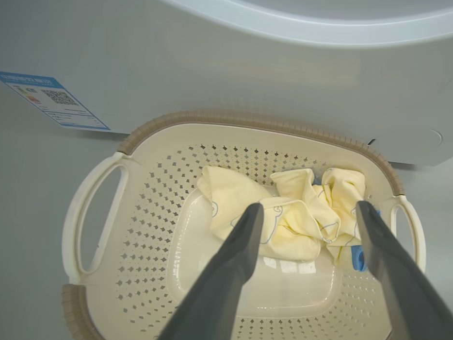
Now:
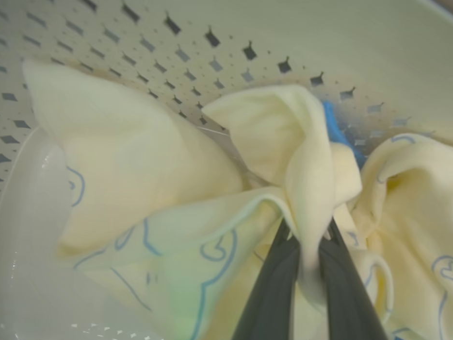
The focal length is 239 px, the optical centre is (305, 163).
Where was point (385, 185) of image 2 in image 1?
[328, 185]
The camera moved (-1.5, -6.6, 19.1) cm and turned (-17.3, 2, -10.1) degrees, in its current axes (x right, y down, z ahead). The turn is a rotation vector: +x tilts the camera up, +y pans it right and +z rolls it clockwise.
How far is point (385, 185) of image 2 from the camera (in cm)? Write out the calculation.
Same point in image 1: (328, 185)
Lens distortion: small
Without the rotation = (328, 185) rotated by (17.3, -2, 10.1) degrees = (322, 115)
Parallax in y = 115 − 185 = -70 px
Pixels from centre = 115 − 163 = -48 px
Depth = (focal length × move down − pixels from centre × move ahead) ÷ parallax = (239 × (-6.6) − (-48) × 19.1) ÷ (-70) = (-1577.4 − (-916.8)) ÷ (-70) = -660.6 ÷ (-70) = 9.4 cm
